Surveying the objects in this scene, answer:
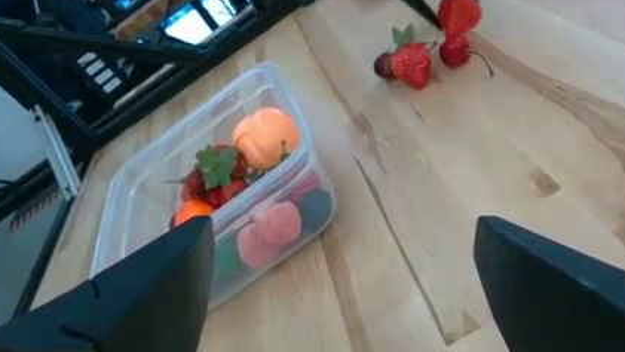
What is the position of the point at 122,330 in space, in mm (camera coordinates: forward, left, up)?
(64, 25, -20)

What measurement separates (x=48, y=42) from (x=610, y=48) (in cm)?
67.9

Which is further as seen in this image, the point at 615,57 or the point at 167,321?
the point at 615,57

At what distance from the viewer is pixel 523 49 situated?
13.10 inches

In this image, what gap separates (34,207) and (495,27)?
661 millimetres

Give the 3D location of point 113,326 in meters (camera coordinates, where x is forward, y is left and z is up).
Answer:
(0.062, 0.025, -0.019)

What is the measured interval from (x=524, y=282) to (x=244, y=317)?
0.241m

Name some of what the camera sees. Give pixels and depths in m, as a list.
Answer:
- pale orange round fruit (263, 132): 0.371 m

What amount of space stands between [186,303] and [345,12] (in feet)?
1.733

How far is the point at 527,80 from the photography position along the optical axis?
0.309 metres

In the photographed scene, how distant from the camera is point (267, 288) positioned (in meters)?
0.312

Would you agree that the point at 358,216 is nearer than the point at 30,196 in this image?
Yes

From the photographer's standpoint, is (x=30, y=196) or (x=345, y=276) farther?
(x=30, y=196)

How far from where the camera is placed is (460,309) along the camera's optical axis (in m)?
0.228

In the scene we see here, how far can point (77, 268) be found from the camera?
48.9cm

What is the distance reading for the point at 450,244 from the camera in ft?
0.842

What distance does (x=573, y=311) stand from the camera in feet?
0.249

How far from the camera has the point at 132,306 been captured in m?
0.067
